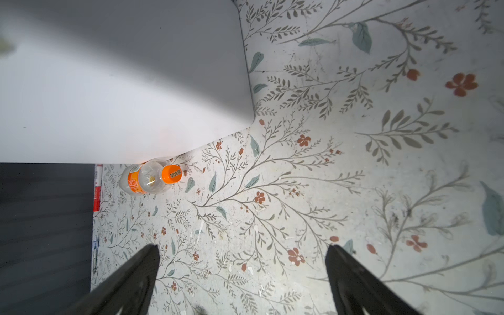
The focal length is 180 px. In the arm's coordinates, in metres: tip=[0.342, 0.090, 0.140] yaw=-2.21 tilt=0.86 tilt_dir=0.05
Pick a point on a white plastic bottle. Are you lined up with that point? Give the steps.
White plastic bottle: pixel (147, 177)
Where the gripper would land if lowered vertically: (309, 217)
Gap right in the image: about -0.269 m
Gap up in the image: about 0.045 m
Image right, in the arm's axes = (cos(yaw), sin(yaw)) = (cos(-2.21), sin(-2.21)) = (-0.597, -0.803)
Image up, in the arm's axes = (-sin(yaw), cos(yaw)) = (0.803, -0.597)
Move = gap right * image right + gap up * image up = -0.269 * (-0.597, -0.803) + 0.045 * (0.803, -0.597) = (0.197, 0.189) m
Target = tip + move = (0.342, 0.090) + (0.197, 0.189) = (0.539, 0.279) m
Length of the move = sqrt(0.197^2 + 0.189^2) = 0.273 m
Lined up (within 0.02 m)? 0.273 >= 0.02, so no
